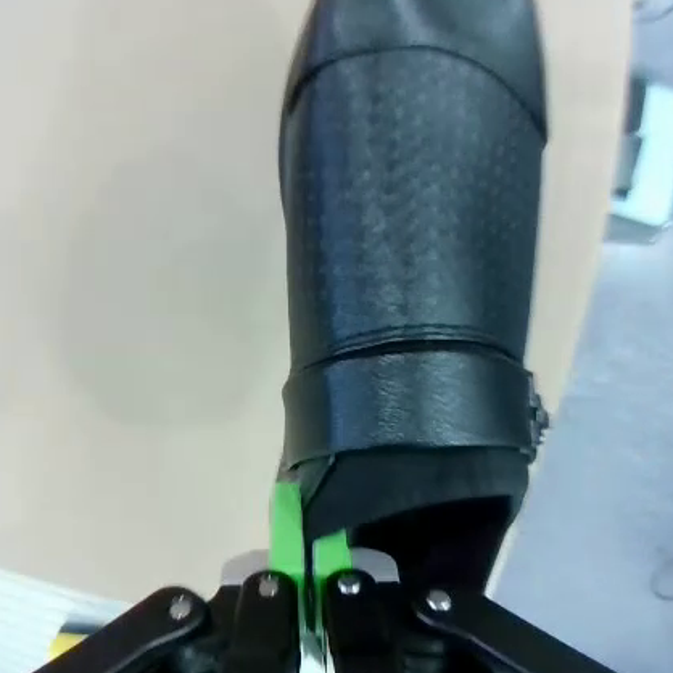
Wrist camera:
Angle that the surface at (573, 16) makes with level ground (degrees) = 0
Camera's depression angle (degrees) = 70
